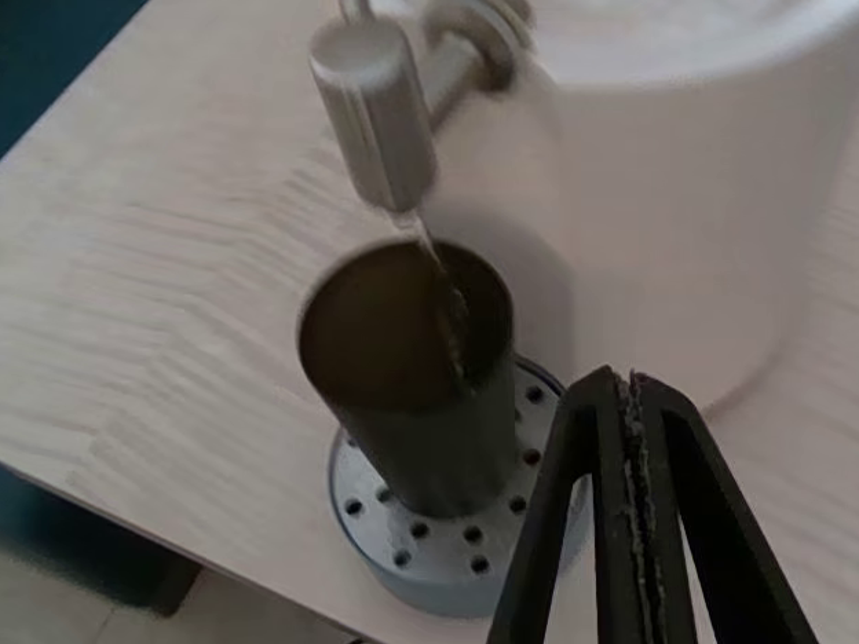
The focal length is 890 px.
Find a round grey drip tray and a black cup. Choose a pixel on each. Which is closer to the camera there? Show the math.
Round grey drip tray: pixel (435, 559), depth ≈ 39.2 cm
Black cup: pixel (405, 325), depth ≈ 32.6 cm
Compare the depths: 32.6 < 39.2
Closer to the camera: black cup
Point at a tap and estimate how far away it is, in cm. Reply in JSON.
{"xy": [393, 91], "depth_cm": 21.8}
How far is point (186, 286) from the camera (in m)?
0.525
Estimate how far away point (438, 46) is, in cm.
26.3
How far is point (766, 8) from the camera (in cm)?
25.3
